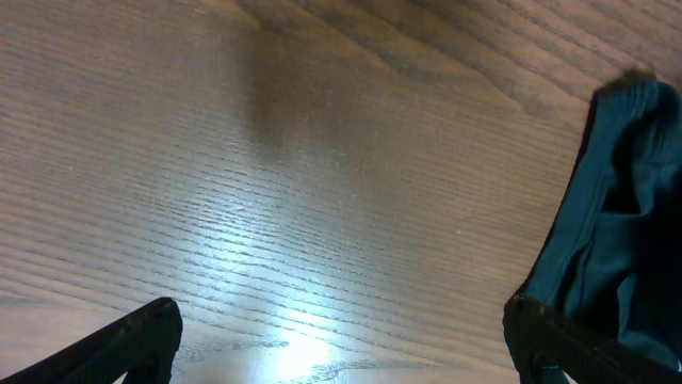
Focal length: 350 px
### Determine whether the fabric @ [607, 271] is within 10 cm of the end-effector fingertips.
No.

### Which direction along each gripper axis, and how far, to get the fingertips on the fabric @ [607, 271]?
19.0 cm to the right, 8.7 cm down, 12.6 cm forward.

